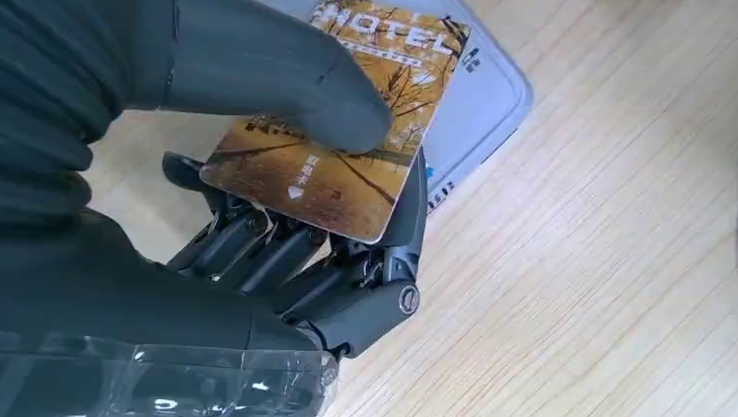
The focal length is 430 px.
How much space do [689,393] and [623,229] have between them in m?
0.102

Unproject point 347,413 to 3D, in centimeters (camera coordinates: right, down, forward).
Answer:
(-1.0, 9.6, 20.1)

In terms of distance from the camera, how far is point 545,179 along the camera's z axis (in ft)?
0.658

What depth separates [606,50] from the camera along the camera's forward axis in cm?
19.8

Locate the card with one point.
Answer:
(354,184)

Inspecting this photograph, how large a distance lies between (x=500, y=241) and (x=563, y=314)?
0.052 metres

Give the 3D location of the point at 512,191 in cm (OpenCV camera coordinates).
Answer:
(6.8, -0.8, 19.9)

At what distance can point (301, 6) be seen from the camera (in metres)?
0.158

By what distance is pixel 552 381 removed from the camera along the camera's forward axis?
213 mm

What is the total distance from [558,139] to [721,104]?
9.1cm

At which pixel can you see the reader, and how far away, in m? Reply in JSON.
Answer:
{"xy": [479, 95], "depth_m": 0.169}

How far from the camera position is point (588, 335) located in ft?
0.697

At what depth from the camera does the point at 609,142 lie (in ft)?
0.666

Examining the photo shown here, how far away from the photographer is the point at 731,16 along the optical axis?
0.203 m

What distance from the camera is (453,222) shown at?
198 millimetres

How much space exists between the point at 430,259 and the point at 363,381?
0.065 m
